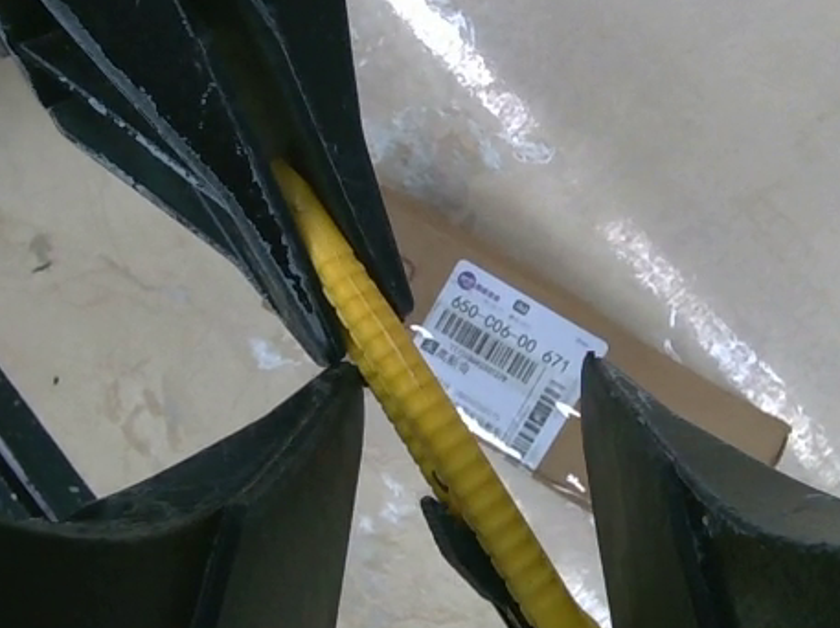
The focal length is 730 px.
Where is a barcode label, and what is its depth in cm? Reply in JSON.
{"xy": [556, 392], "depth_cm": 31.2}
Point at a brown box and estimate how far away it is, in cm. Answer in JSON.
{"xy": [432, 245], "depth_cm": 32.3}
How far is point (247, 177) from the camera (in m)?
0.117
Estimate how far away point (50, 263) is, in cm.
43.9
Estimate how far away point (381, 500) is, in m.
0.398
